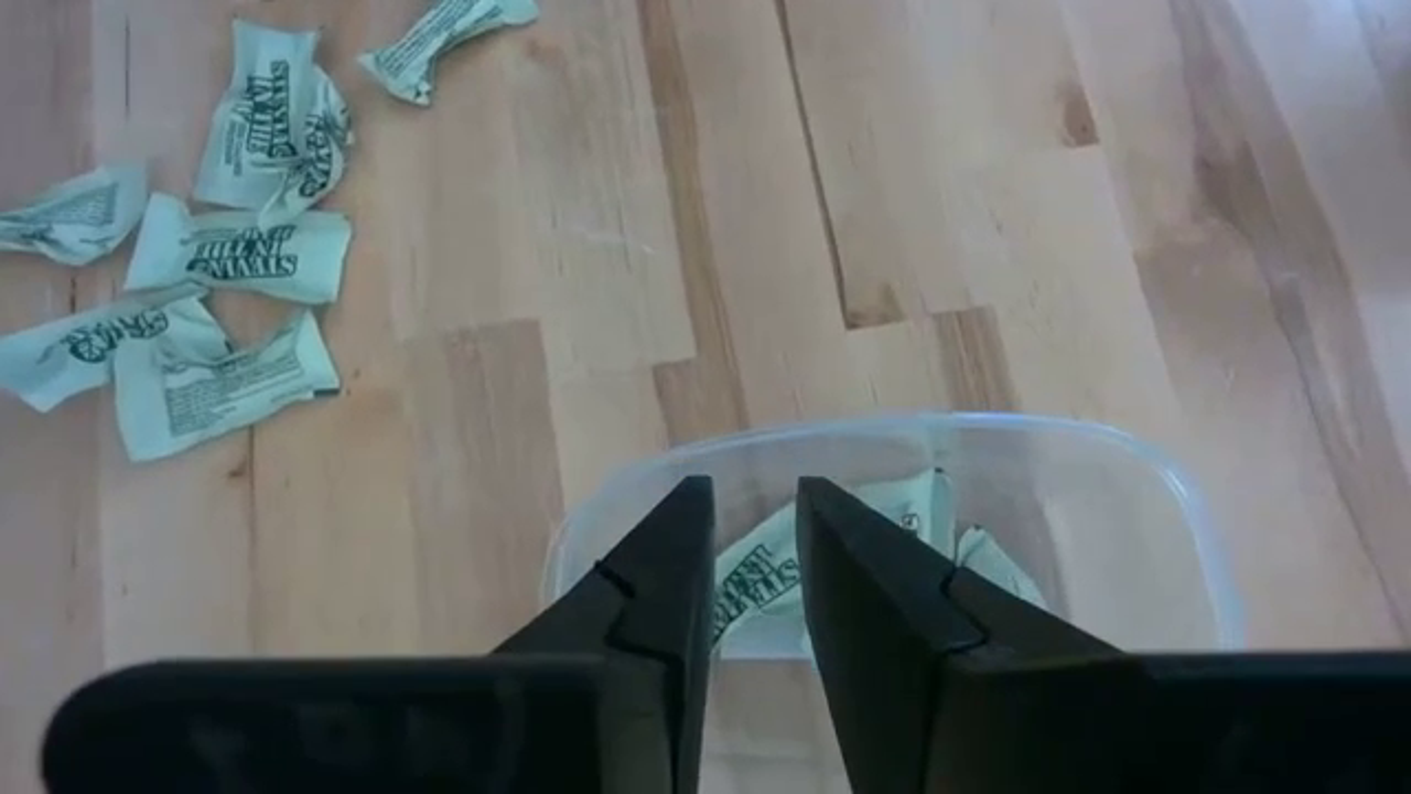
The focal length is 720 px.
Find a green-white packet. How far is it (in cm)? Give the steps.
Location: (208, 250)
Endpoints: (140, 240), (342, 263)
Apparent size = sqrt((342 - 140)^2 + (263 - 240)^2) = 203 px
Actual size ≈ 6.0 cm
Distance from the camera = focal length * actual size / apparent size = 720 * 6.0 / 203 = 21.3 cm
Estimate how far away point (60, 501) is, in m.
0.204
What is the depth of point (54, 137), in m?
0.224
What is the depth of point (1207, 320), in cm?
20.4
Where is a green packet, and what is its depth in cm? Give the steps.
Location: (192, 395)
Endpoints: (118, 408), (328, 355)
Apparent size = sqrt((328 - 118)^2 + (408 - 355)^2) = 217 px
Actual size ≈ 5.9 cm
Distance from the camera = focal length * actual size / apparent size = 720 * 5.9 / 217 = 19.6 cm
